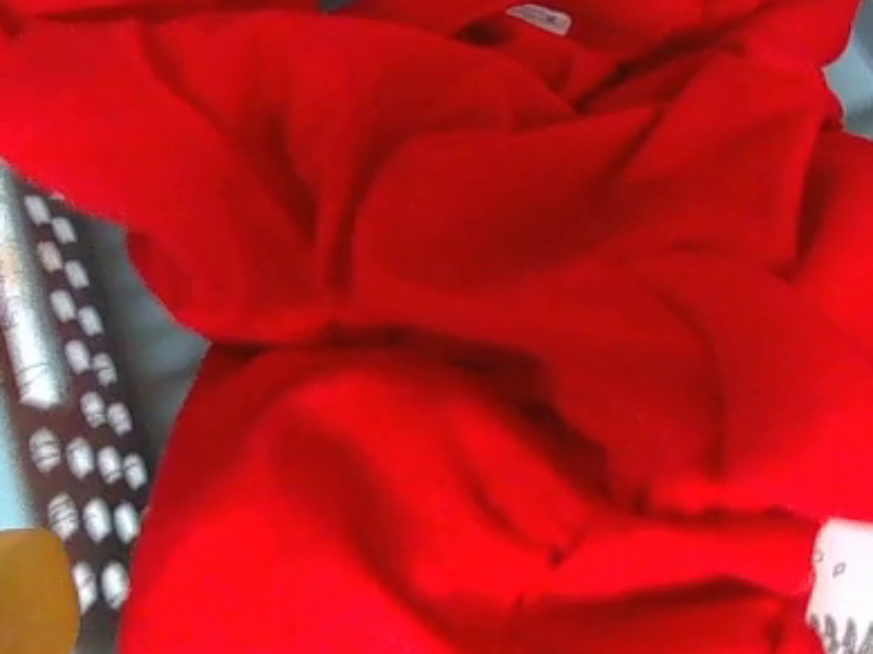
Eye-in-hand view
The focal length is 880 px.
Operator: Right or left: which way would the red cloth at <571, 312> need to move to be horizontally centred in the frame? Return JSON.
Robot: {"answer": "left"}
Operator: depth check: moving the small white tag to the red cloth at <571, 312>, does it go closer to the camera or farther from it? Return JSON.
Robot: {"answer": "closer"}
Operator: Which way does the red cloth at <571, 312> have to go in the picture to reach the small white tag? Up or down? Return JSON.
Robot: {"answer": "up"}
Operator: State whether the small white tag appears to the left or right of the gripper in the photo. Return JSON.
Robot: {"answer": "right"}
